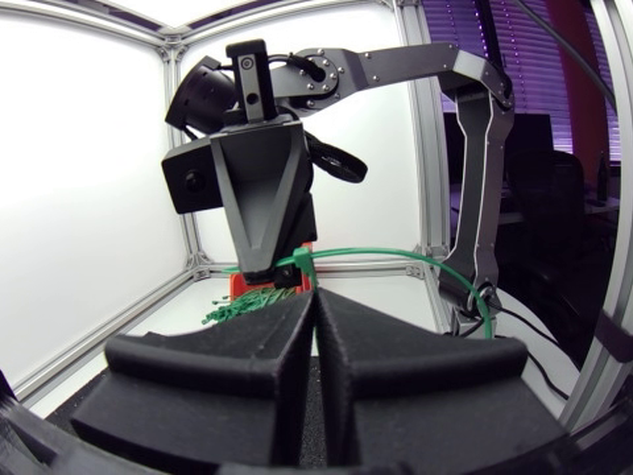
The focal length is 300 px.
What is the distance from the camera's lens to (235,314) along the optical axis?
46.6cm

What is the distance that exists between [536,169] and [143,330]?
1549 millimetres

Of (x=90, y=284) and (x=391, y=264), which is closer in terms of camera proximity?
(x=90, y=284)

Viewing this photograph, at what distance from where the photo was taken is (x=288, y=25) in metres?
0.680

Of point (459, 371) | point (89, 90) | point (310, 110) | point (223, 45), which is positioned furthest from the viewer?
point (223, 45)

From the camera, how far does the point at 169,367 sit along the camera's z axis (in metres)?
0.038

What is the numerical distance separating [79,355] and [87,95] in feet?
1.929

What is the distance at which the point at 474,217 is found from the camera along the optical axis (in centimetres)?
35.5

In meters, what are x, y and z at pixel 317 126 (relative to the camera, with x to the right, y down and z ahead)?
(0.002, -0.293, 0.750)

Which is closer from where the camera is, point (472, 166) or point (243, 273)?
point (243, 273)

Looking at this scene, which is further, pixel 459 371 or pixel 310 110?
pixel 310 110

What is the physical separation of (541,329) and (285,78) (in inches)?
22.53

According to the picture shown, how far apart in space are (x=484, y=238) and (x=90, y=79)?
0.869 m

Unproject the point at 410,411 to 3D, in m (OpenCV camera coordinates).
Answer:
(0.015, 0.028, 0.040)

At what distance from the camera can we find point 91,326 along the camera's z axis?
0.526 meters

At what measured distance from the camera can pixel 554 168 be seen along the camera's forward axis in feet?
3.355

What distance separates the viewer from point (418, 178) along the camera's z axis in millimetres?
709

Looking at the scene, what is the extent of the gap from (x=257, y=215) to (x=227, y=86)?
152 millimetres

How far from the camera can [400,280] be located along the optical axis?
0.753m

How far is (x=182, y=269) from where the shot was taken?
892 millimetres

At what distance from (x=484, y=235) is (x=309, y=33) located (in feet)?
2.245

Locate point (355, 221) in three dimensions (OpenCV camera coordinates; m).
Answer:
(0.105, -0.044, 0.803)

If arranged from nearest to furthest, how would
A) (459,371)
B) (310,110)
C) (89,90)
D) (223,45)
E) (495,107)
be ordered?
1. (459,371)
2. (310,110)
3. (495,107)
4. (89,90)
5. (223,45)
